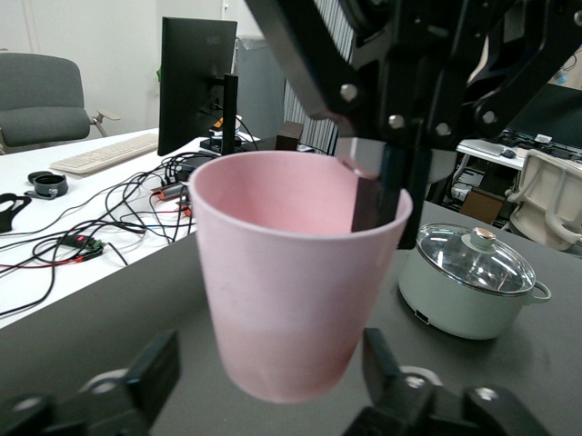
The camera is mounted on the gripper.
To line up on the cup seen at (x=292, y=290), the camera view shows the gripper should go up.
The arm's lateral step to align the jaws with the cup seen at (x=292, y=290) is 0.01 m right.
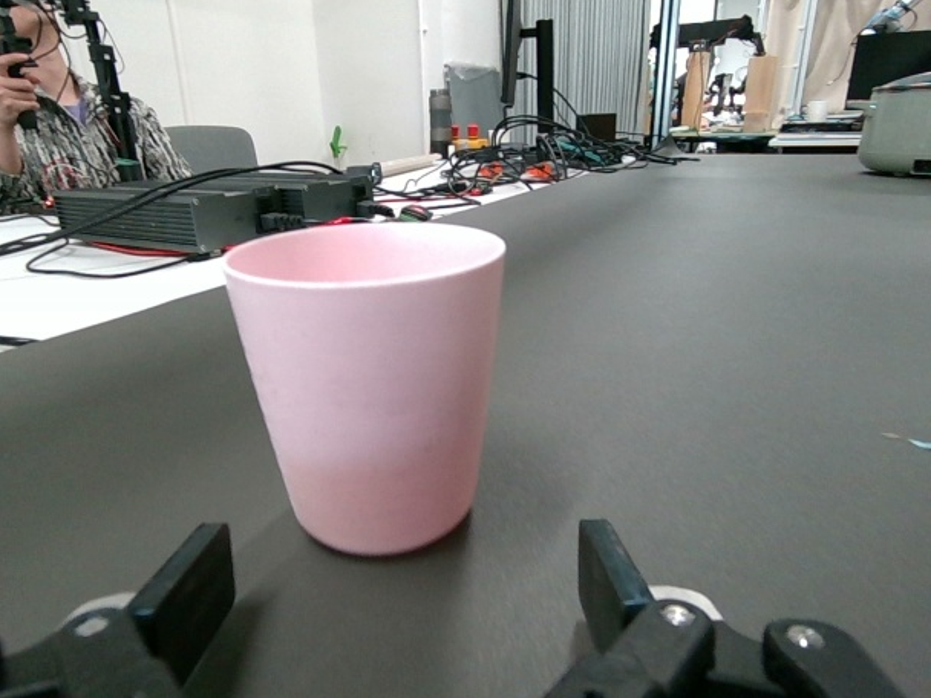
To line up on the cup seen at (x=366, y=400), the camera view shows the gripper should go up.
